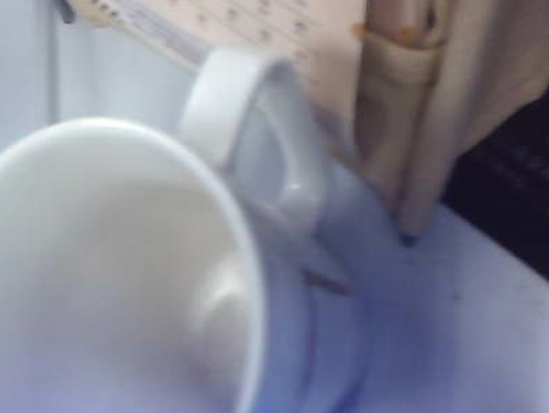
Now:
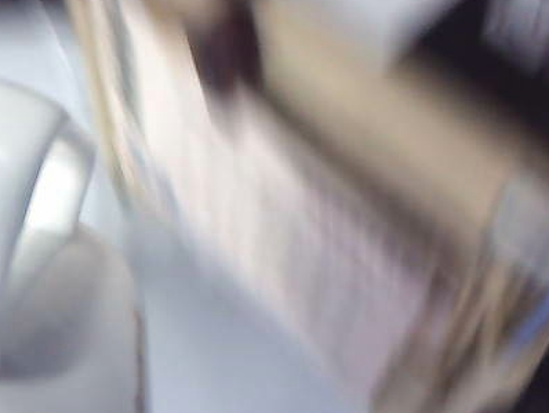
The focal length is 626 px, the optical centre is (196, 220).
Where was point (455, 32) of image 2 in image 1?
out of view
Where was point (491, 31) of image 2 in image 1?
out of view
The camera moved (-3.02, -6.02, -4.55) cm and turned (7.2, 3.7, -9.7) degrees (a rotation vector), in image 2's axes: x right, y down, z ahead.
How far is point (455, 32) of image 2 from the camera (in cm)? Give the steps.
In image 1: out of view, so can't triangulate
Depth by eye ≈ 31.4 cm
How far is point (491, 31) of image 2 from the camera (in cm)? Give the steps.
In image 1: out of view, so can't triangulate
Depth by eye ≈ 30.8 cm
